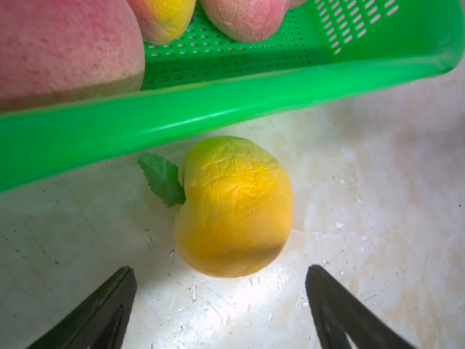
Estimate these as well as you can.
Prompt: For alignment with the green basket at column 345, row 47, what lateral step should the arm take? Tell me briefly.
Response: Roughly 13.4 centimeters right.

Prompt: By how much should the gripper move forward to bring its tips level with the green basket? Tell me briefly.
Response: About 17.4 centimeters along the axis.

Prompt: To point my fingers straight at the green basket, up or down in my image? Tell me briefly.
Response: Up, in its own frame.

